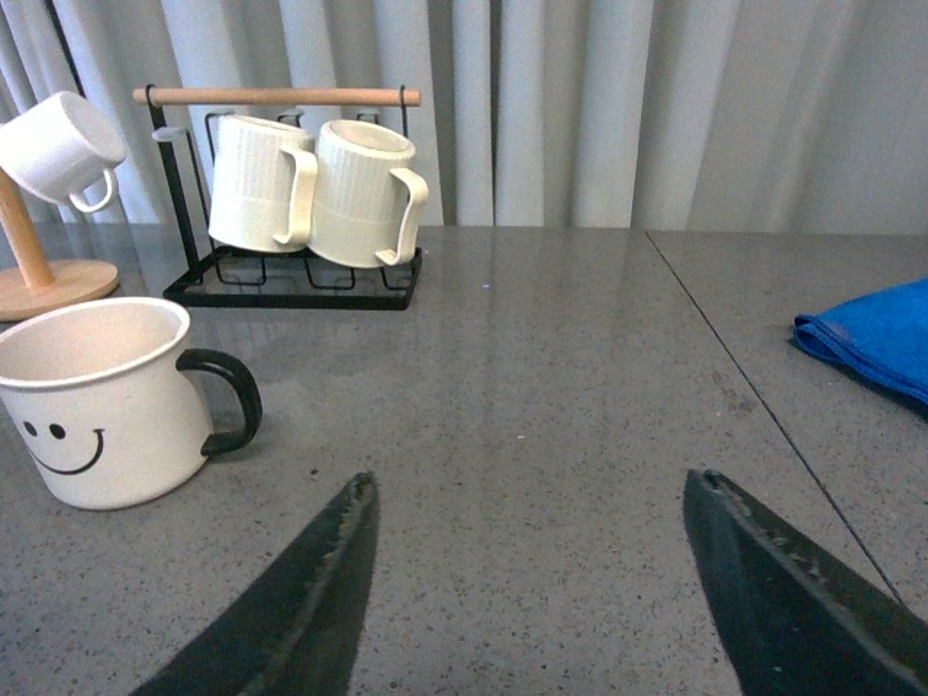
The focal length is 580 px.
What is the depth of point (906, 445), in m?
0.358
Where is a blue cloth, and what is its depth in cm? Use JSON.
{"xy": [870, 340], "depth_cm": 42.9}
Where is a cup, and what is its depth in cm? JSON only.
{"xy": [103, 405], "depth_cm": 27.1}
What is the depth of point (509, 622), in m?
0.252
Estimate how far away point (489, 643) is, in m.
0.243
